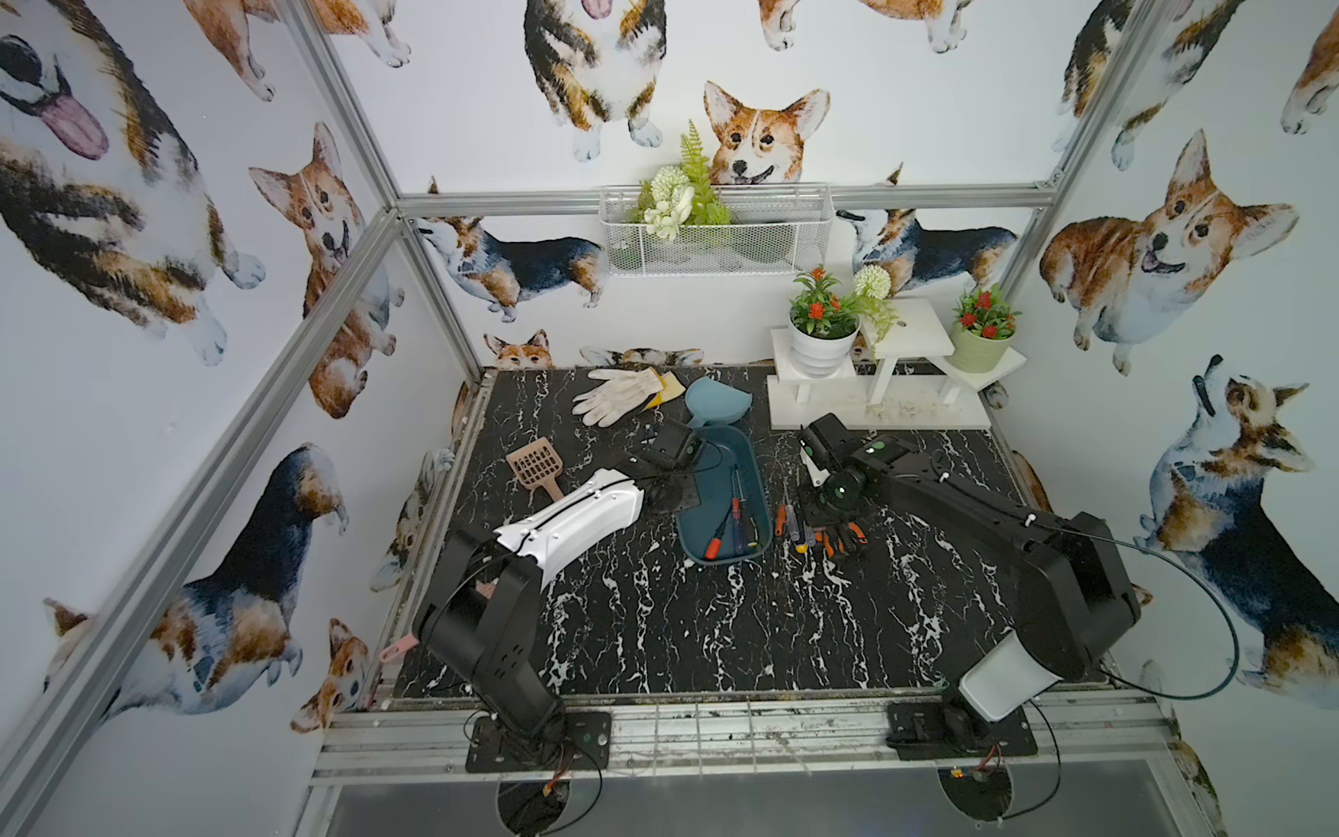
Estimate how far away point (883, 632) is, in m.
0.852
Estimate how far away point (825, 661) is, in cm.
82.4
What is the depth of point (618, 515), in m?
0.594
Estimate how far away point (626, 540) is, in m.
0.960
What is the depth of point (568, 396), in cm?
118.7
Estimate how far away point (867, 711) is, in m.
0.787
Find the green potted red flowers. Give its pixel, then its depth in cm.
(986, 323), 93.4 cm
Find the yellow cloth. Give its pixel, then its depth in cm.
(671, 388), 119.4 cm
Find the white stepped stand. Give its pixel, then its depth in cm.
(902, 373), 123.5 cm
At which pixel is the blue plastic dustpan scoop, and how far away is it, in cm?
(708, 401), 117.0 cm
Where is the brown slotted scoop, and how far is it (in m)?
(538, 464), 1.068 m
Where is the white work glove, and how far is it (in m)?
(620, 392), 1.166 m
